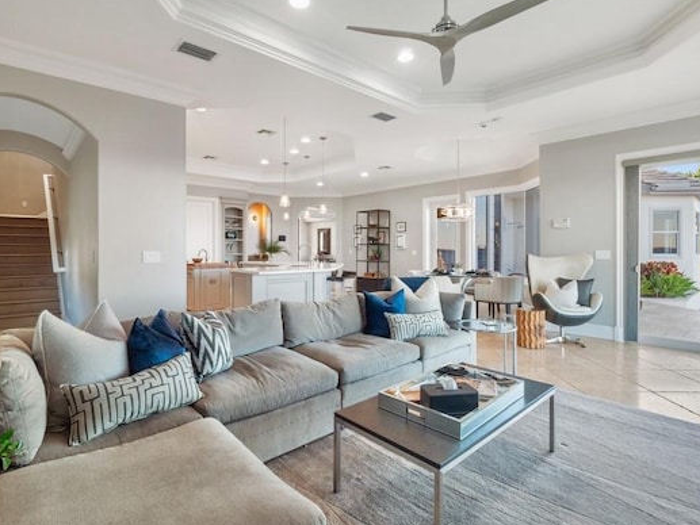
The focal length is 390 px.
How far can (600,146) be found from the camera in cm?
517

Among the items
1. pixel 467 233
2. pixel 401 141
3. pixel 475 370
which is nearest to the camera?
pixel 475 370

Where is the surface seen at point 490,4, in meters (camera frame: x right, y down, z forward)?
(1.05, -1.93, 2.86)

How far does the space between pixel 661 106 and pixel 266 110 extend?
4.58 m

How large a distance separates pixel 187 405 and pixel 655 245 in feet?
18.8

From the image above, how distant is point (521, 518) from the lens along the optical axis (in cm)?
188

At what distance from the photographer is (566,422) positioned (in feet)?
9.25

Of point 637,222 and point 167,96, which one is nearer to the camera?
point 167,96

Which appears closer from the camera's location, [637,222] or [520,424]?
[520,424]

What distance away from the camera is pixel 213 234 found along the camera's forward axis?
9031 mm

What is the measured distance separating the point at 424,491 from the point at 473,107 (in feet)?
13.4

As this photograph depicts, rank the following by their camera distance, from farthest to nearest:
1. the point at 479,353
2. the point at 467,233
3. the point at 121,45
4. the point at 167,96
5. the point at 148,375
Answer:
the point at 467,233, the point at 479,353, the point at 167,96, the point at 121,45, the point at 148,375

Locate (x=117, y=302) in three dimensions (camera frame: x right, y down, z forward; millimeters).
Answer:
(-2237, 376, 3704)

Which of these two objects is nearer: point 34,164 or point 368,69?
point 368,69

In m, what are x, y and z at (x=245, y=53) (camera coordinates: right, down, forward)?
(-0.85, -1.71, 3.10)

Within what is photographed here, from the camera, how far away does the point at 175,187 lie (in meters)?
4.01

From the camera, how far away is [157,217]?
154 inches

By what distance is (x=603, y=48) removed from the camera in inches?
140

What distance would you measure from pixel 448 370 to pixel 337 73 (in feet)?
9.26

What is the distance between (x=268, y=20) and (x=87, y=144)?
8.08 feet

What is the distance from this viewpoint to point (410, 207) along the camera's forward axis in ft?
30.5

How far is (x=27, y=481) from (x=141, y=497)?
16.5 inches

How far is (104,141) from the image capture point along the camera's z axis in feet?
11.6
